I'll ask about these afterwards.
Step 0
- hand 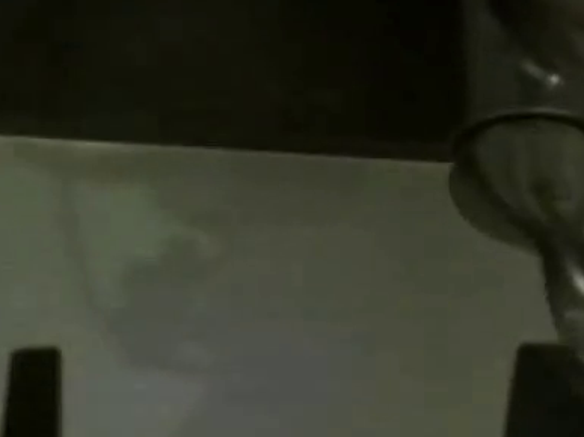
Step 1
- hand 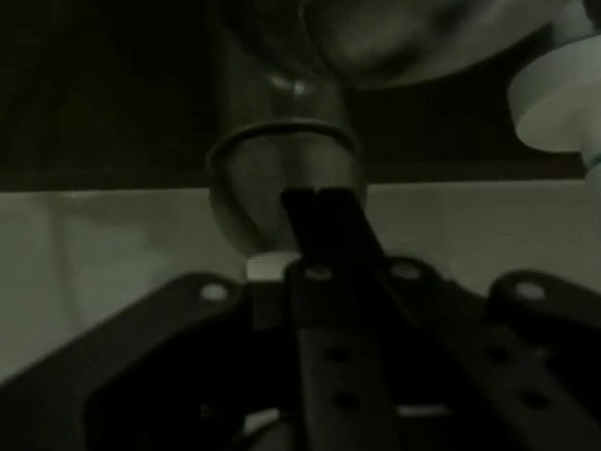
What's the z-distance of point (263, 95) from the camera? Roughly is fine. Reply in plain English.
228 millimeters from the camera.
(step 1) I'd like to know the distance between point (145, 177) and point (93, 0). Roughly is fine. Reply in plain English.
Around 89 millimeters.
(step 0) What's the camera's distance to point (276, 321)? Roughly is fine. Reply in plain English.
Roughly 479 millimeters.
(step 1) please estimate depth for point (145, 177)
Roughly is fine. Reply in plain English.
Somewhere near 337 millimeters.
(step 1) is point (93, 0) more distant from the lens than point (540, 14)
Yep.
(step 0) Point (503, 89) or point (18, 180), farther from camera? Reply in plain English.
Probably point (18, 180).
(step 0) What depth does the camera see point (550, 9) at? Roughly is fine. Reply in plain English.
Point (550, 9) sits about 353 millimeters away.
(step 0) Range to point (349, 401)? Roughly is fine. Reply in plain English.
The depth is 474 millimeters.
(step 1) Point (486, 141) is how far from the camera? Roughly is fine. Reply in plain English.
The camera is 349 millimeters from point (486, 141).
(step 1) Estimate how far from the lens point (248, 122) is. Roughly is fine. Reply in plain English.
Estimated at 228 millimeters.
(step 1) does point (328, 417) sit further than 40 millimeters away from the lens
Yep.
